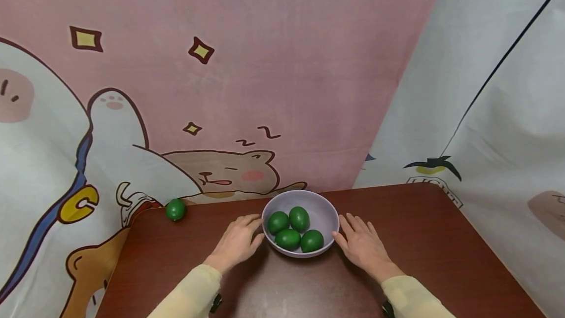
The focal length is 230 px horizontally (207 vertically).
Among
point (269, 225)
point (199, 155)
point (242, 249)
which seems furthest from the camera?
point (269, 225)

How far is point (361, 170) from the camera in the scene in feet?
2.315

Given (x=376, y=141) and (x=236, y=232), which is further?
(x=376, y=141)

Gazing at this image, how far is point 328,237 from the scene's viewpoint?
25.08 inches

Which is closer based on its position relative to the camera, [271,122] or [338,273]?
[271,122]

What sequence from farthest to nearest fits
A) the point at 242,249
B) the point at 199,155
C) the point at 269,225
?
1. the point at 269,225
2. the point at 199,155
3. the point at 242,249

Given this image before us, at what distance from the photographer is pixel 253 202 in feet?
2.666

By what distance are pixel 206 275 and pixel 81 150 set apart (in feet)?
1.397

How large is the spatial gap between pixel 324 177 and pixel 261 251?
299 millimetres

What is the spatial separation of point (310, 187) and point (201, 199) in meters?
0.359

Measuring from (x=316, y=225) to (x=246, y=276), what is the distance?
0.240 meters

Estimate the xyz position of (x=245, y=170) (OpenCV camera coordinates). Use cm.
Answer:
(-10.4, 3.5, 63.6)

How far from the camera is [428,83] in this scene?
1.545ft

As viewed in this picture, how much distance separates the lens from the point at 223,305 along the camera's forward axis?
1.811ft

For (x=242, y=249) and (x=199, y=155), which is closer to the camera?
(x=242, y=249)

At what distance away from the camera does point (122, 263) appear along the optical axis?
0.614m

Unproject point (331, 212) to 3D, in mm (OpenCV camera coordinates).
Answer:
(131, 161, 635)

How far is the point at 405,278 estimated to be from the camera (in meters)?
0.435

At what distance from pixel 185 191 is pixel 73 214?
0.274 meters

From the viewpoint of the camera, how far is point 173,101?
42.9 centimetres

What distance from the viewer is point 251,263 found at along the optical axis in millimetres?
626

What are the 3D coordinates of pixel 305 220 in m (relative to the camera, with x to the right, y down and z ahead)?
(0.064, 0.195, 0.669)

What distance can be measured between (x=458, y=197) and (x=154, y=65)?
2.822 feet
